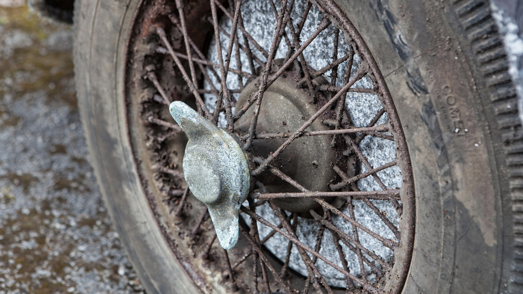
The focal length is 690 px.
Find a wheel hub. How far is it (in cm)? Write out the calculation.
Pixel: (298, 153)
Endpoints: (259, 78), (312, 208)
Size in pixels = sqrt((312 - 259)**2 + (208 - 78)**2) = 140 px
True size ~ 16.9 cm
Distance from the camera = focal length * true size / size in pixels = 690 * 16.9 / 140 = 83.3 cm
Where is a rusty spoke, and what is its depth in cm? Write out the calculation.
Pixel: (324, 133)
Endpoints: (242, 137), (387, 127)
Size in pixels = sqrt((387 - 242)**2 + (137 - 127)**2) = 145 px
True size ~ 15.4 cm
Distance from the camera = focal length * true size / size in pixels = 690 * 15.4 / 145 = 73.3 cm
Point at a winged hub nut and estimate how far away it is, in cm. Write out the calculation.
Pixel: (214, 171)
Endpoints: (180, 101), (237, 241)
Size in pixels = sqrt((237 - 180)**2 + (241 - 101)**2) = 151 px
True size ~ 16.8 cm
Distance from the camera = focal length * true size / size in pixels = 690 * 16.8 / 151 = 76.8 cm
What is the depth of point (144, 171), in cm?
98.1
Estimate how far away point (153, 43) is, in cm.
93.1
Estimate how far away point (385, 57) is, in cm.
65.0
